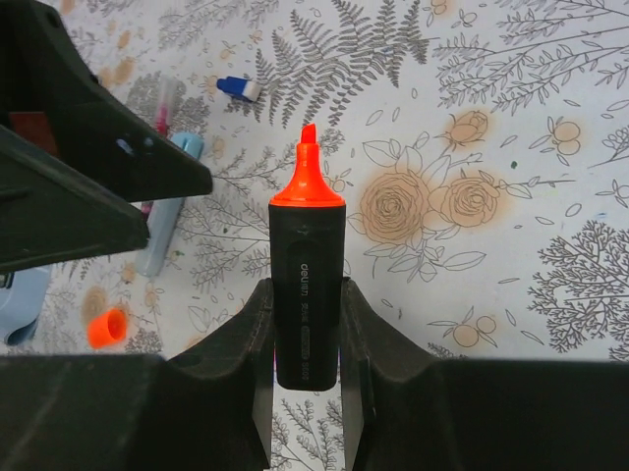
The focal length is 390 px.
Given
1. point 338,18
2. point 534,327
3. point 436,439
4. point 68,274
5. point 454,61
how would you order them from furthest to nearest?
point 68,274 > point 338,18 > point 454,61 > point 534,327 > point 436,439

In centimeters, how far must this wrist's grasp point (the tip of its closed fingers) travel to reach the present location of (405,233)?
8.2

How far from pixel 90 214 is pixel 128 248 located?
1.5 cm

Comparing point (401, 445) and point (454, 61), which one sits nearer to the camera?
point (401, 445)

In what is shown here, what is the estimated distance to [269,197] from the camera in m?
0.262

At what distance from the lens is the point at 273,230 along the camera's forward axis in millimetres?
136

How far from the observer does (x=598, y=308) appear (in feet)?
0.527

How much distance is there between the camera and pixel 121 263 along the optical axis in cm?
33.7

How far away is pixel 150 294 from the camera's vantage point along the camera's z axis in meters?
0.310

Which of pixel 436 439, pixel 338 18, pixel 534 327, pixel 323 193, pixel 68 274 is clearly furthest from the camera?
pixel 68 274

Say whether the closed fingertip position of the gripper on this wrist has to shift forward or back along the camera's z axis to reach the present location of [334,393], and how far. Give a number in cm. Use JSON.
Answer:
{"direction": "forward", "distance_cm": 6.6}

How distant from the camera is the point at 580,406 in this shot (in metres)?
0.032

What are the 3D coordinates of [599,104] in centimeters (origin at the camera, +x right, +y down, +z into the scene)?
(12.9, -6.1, 17.3)

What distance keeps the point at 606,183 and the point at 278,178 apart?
180mm

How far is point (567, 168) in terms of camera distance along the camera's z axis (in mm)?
175

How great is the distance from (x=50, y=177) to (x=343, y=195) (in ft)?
0.503

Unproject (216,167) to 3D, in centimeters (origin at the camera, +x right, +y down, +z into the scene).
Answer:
(-7.5, -5.5, 29.5)

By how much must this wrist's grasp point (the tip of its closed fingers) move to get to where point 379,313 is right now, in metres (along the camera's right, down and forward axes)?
(0.037, 0.021, 0.060)

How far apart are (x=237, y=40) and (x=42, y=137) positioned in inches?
7.02

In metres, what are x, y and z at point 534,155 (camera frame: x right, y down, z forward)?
(0.105, -0.040, 0.183)

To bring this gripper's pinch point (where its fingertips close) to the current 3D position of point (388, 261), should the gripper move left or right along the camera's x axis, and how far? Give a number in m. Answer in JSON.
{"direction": "right", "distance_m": 0.042}

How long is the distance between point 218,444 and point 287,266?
0.079m

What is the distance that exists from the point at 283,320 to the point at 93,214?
0.237ft

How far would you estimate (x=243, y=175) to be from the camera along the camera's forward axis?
0.913 feet

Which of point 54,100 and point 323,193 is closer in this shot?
point 323,193

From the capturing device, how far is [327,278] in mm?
138
